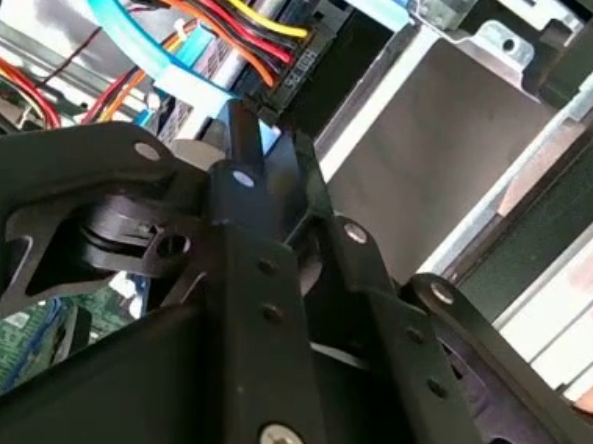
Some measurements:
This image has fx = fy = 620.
For this image, determine the depth of the point at [219, 432]. Roughly is fine. Say it as you would aloud.
=> seven centimetres
Roughly how much farther back than the point at [321, 286] is the point at [465, 172]? Roughly is fine. Say it as you would aloud.
=> eleven centimetres
The point at [362, 382] and the point at [343, 169]: which one is nearer to the camera?
=> the point at [362, 382]
Estimate the real-world distance between the point at [362, 382] and the point at [343, 169]. Roughly is fine. Say it as you would aloud.
=> twenty-four centimetres
Depth estimate for the point at [529, 124], please. Roughly is fine. Say it as you would aloud.
=> twenty centimetres
